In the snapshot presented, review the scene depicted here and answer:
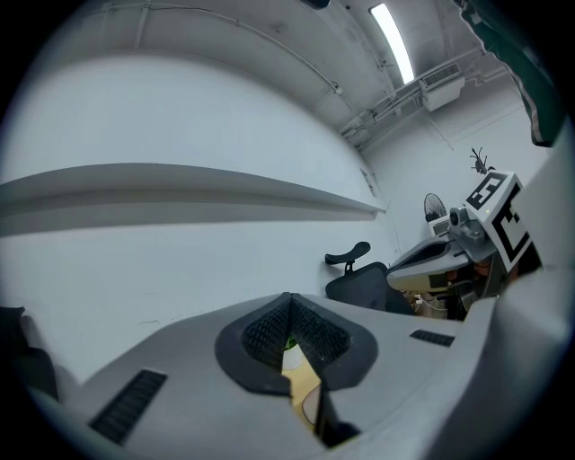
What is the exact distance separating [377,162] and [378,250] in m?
2.06

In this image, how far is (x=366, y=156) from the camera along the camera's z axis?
8.788 feet

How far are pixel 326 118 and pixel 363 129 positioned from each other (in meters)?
0.92

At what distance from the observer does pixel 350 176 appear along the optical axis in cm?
144.1

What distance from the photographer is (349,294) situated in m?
0.73

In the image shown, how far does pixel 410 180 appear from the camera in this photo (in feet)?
6.67

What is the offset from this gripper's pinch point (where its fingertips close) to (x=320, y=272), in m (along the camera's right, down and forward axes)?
(0.189, 0.231, 0.715)

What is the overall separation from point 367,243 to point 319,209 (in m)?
0.43

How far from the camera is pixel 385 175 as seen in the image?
2397 millimetres

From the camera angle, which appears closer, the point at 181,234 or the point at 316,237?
the point at 181,234

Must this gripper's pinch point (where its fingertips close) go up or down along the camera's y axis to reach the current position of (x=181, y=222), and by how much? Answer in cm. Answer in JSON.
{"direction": "up", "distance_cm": 7.5}

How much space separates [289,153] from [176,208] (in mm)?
673

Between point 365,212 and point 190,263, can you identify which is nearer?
point 190,263

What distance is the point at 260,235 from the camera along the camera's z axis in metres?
0.64

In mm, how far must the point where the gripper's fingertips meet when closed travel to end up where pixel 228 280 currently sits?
469

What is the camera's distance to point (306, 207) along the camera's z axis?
36.78 inches

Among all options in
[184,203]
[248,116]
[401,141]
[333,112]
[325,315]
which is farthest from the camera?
[401,141]

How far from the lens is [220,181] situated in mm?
494

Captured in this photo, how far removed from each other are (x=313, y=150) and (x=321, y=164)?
0.15 m

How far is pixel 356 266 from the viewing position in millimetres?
1126

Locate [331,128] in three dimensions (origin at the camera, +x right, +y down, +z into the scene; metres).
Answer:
(0.709, -1.667, 1.897)

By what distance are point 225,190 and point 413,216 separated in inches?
119.11

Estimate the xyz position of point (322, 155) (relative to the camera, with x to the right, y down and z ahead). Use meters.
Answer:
(0.301, -0.647, 1.110)

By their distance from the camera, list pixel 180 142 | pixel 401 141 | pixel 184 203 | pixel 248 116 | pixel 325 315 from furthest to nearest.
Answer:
pixel 401 141
pixel 248 116
pixel 184 203
pixel 180 142
pixel 325 315

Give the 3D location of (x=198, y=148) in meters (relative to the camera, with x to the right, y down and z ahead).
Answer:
(-0.333, -0.291, 0.398)

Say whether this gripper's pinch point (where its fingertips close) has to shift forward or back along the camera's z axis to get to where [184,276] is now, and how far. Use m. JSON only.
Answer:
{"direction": "forward", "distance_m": 0.277}
